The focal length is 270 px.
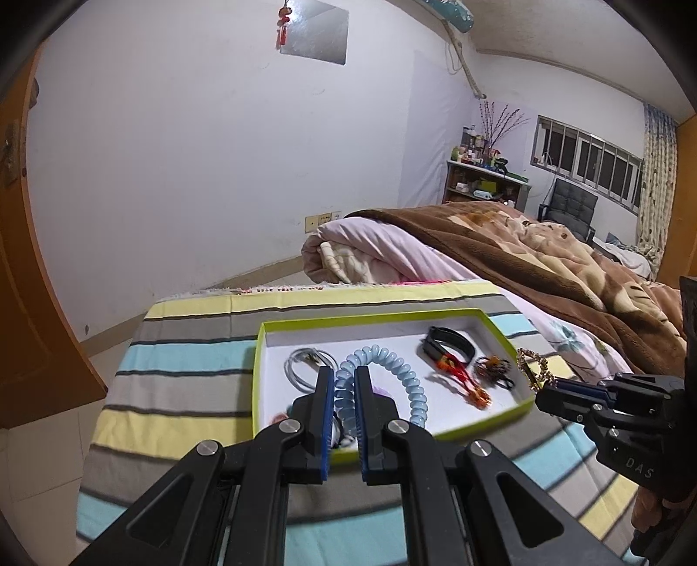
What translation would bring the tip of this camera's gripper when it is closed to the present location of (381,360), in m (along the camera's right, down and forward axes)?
(0.020, -0.005, 0.010)

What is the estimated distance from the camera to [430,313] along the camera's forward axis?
0.32 meters

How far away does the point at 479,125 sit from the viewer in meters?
1.98

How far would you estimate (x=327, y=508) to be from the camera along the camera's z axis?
156mm

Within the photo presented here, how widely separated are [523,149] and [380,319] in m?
2.68

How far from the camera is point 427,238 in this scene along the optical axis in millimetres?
634

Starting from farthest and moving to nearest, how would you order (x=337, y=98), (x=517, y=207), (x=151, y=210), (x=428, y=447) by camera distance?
(x=517, y=207) > (x=337, y=98) > (x=151, y=210) > (x=428, y=447)

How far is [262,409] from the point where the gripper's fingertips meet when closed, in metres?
0.12

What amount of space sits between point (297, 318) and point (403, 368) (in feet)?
0.73

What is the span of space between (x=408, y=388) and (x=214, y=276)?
124.9cm

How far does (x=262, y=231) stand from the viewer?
1252 mm

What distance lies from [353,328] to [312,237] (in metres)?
0.47

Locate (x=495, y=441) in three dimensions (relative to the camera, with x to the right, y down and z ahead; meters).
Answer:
(0.144, 0.132, 0.204)

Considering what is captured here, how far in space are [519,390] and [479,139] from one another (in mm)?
2708

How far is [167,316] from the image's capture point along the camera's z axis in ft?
1.04

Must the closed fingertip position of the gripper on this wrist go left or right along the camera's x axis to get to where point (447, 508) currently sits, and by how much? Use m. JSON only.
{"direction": "right", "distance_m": 0.024}

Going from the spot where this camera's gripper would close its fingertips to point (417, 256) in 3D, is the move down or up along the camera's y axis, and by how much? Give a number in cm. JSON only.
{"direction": "up", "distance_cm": 14.1}

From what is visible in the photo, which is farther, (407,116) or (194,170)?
(407,116)

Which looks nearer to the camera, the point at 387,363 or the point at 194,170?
the point at 387,363

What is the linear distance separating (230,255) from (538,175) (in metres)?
2.64

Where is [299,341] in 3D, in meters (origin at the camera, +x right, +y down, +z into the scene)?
(-0.052, 0.042, 0.296)

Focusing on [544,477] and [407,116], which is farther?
[407,116]

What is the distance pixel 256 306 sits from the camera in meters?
0.35

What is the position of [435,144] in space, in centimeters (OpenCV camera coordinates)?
(74.5, -132.5, 184.0)

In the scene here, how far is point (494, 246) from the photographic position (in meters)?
0.69

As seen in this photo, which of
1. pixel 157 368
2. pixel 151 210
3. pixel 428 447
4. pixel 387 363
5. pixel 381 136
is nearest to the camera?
pixel 428 447

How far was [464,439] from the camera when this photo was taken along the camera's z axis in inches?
8.14
